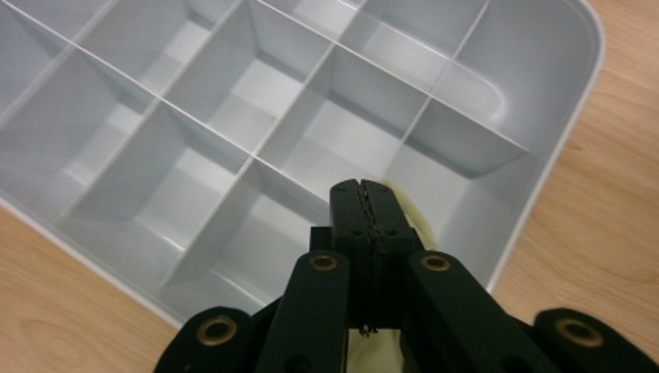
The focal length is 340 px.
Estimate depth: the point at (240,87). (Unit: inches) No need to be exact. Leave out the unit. 10
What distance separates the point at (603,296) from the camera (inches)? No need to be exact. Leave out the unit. 8
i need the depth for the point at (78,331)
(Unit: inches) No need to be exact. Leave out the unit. 8
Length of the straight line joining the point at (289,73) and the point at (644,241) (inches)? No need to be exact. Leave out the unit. 10
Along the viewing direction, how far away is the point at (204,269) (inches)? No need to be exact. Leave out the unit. 8
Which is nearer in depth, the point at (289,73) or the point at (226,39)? point at (226,39)
